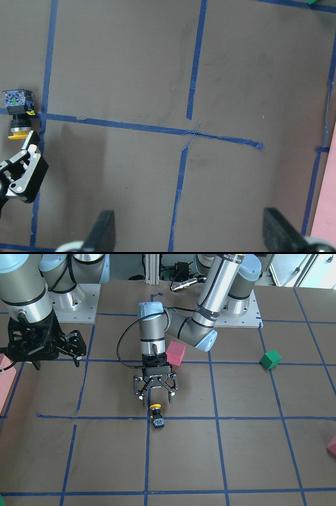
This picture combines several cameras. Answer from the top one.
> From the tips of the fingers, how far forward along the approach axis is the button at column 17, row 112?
Close to 219 mm.
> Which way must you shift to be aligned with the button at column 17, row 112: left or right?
Looks like left.
